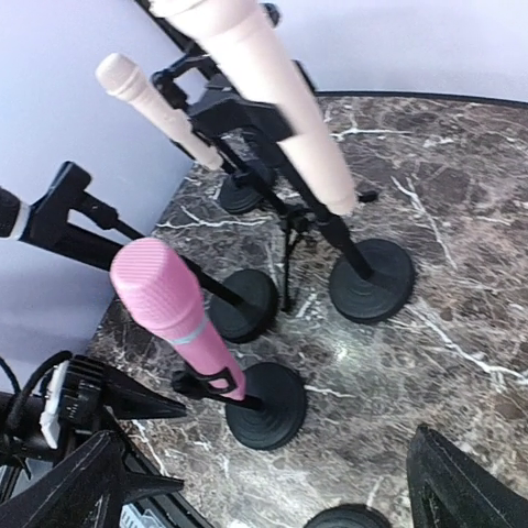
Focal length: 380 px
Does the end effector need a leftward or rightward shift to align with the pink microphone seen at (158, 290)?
From the hand's current position, the pink microphone seen at (158, 290) is to the left.

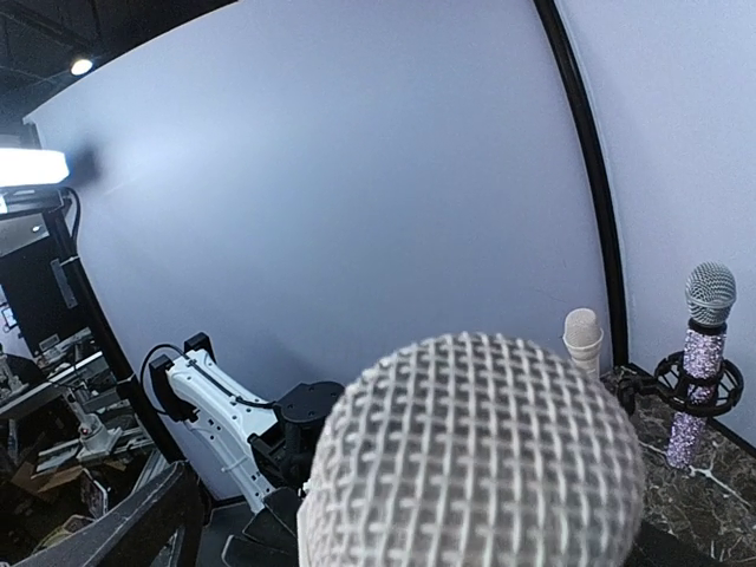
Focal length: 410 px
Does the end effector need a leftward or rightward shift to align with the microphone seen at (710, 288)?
From the hand's current position, the microphone seen at (710, 288) is to the right.

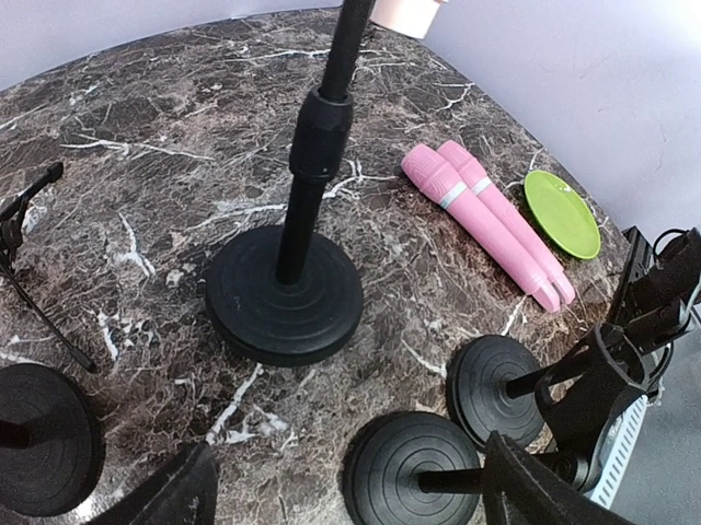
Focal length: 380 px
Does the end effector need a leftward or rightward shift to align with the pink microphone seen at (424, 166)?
From the hand's current position, the pink microphone seen at (424, 166) is to the right.

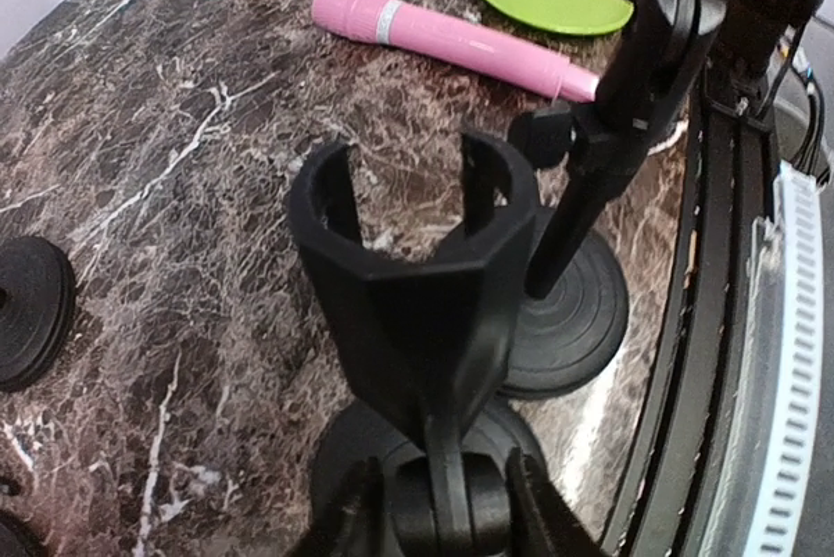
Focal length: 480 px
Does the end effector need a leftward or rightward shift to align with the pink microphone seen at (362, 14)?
From the hand's current position, the pink microphone seen at (362, 14) is to the left.

